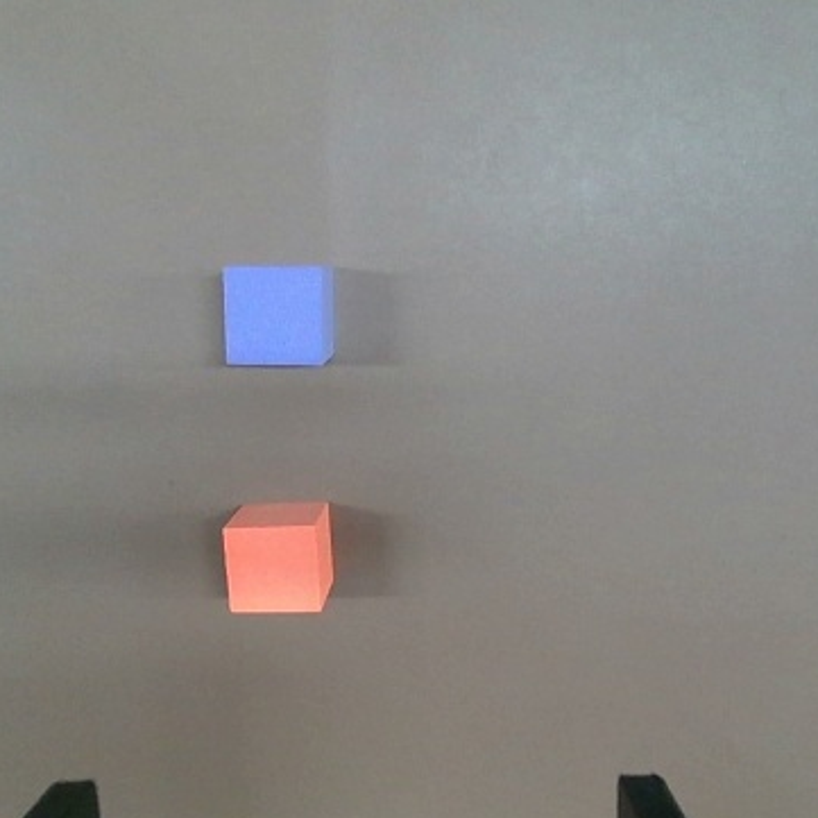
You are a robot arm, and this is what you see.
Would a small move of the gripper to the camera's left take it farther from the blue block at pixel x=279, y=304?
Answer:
no
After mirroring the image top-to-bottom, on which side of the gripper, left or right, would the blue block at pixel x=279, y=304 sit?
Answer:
left
